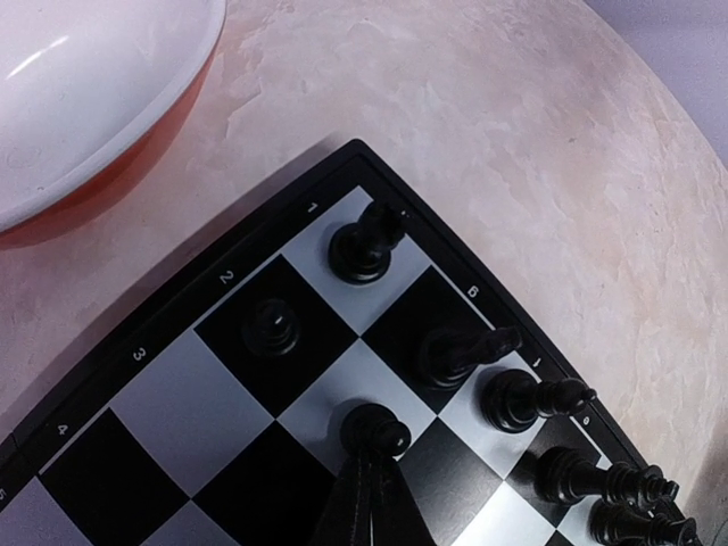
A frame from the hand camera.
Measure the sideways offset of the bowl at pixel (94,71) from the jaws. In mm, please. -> Left by 103 mm.
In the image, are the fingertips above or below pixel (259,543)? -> Above.
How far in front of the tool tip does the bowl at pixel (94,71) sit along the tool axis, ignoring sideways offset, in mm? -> 74 mm.
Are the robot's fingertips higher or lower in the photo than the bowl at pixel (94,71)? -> Lower.
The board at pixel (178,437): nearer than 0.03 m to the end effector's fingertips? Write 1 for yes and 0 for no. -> 0
